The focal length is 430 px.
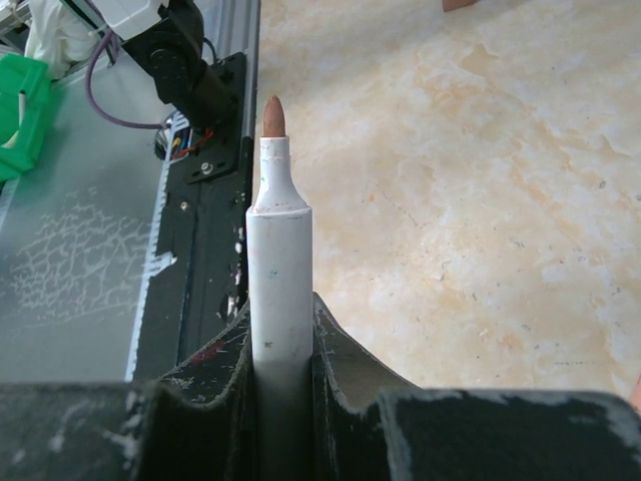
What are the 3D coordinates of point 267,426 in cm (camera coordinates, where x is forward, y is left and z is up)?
(9.5, 1.2, -4.1)

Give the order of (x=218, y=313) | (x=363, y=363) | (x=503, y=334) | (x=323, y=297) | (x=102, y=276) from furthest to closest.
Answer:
(x=102, y=276) → (x=218, y=313) → (x=323, y=297) → (x=503, y=334) → (x=363, y=363)

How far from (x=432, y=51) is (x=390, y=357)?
0.30 metres

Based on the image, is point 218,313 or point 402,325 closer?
point 402,325

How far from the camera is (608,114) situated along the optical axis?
0.33 metres

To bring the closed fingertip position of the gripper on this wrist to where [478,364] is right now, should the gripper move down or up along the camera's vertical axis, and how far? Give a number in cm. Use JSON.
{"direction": "down", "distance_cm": 6.0}

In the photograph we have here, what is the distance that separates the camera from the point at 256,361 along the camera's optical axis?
93 mm

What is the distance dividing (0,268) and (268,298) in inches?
26.81

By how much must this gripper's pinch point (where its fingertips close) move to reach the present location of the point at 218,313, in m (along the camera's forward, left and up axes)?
(0.251, 0.084, -0.046)

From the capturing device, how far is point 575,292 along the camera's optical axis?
285mm

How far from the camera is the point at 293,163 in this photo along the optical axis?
0.45 meters

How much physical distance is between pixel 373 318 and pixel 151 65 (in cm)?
32.0

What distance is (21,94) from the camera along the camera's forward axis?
0.68 m

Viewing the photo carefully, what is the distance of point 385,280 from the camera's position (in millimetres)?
346

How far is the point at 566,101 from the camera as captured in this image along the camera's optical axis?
1.138 ft

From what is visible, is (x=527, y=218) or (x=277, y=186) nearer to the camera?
(x=277, y=186)

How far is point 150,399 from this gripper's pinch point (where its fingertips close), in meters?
0.12

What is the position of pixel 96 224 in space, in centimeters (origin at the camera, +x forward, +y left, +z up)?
(54.3, 28.9, 2.0)

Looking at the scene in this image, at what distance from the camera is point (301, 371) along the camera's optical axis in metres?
0.10

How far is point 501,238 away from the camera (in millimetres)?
321

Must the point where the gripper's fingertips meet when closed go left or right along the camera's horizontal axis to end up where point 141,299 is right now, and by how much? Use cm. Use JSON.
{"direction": "left", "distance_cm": 17.7}

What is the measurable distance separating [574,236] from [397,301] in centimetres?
12.8

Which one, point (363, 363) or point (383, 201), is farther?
point (383, 201)

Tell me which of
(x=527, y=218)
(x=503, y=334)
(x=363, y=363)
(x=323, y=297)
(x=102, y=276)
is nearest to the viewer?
(x=363, y=363)

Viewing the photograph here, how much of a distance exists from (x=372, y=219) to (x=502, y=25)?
0.731ft

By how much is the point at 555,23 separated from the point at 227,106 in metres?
0.34

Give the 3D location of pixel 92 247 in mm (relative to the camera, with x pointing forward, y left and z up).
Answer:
(525, 284, -8)
